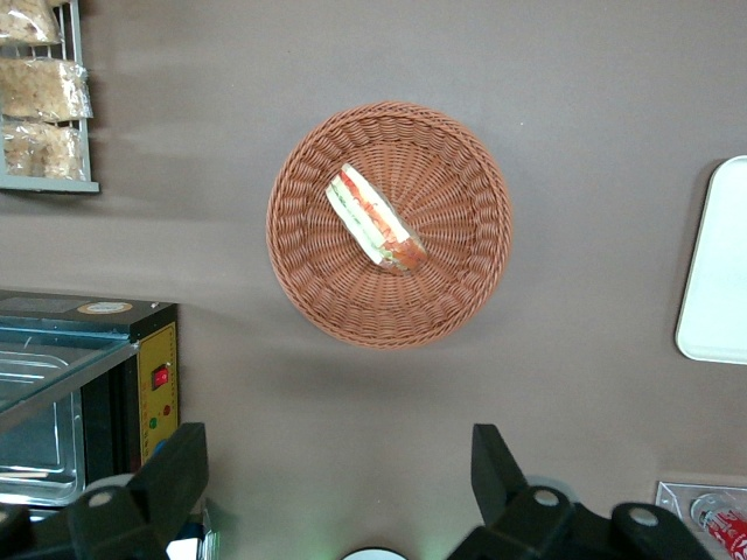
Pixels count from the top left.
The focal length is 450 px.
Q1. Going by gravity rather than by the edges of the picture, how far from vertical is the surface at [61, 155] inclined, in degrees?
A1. 71

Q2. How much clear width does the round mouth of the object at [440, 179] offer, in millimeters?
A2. 275

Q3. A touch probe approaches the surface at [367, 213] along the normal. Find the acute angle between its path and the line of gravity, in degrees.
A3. 43

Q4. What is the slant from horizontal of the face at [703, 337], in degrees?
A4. 0

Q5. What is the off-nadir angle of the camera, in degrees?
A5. 10

